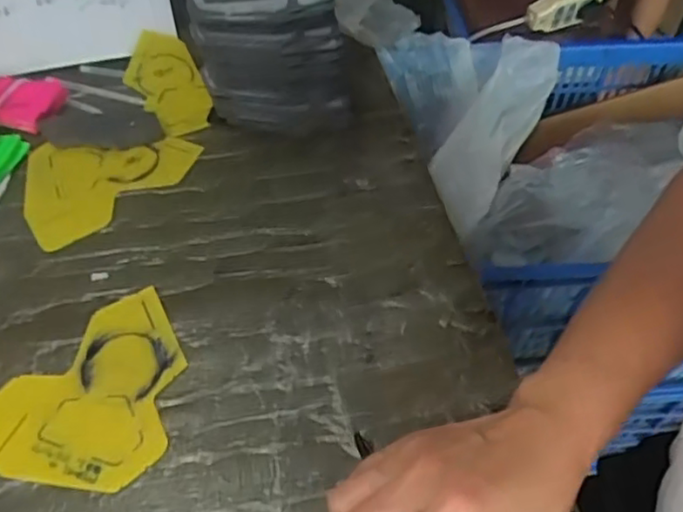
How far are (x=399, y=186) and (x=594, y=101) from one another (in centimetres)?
64.6

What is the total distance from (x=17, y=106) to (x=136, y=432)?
0.986 feet

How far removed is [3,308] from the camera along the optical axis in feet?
1.386

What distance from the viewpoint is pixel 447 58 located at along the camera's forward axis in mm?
905

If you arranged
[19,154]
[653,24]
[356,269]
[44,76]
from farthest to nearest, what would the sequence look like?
[653,24] → [44,76] → [19,154] → [356,269]

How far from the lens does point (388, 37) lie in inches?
24.45

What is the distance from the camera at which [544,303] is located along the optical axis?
74.1 centimetres

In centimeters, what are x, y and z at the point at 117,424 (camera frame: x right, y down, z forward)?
(-12.7, 9.5, 37.5)

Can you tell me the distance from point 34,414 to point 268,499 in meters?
0.144

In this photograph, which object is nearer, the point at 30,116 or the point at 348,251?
the point at 348,251

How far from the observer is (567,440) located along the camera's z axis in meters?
0.328

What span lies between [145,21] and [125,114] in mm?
112

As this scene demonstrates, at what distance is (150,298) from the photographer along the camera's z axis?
42.6 cm

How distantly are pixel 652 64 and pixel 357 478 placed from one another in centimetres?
88.1

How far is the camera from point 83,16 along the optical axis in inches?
22.52

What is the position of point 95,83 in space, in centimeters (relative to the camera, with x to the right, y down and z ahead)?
(-21.1, -14.8, 56.1)

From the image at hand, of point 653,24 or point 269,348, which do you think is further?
point 653,24

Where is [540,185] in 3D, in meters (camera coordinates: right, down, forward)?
(0.211, -0.075, 0.702)

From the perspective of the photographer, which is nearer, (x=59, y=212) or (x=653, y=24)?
(x=59, y=212)

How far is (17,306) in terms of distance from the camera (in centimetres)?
42.4

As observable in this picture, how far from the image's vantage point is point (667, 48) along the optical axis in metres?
0.958

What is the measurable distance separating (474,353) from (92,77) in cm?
39.8

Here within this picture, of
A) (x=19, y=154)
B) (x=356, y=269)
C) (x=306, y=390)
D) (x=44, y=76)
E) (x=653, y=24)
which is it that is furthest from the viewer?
(x=653, y=24)
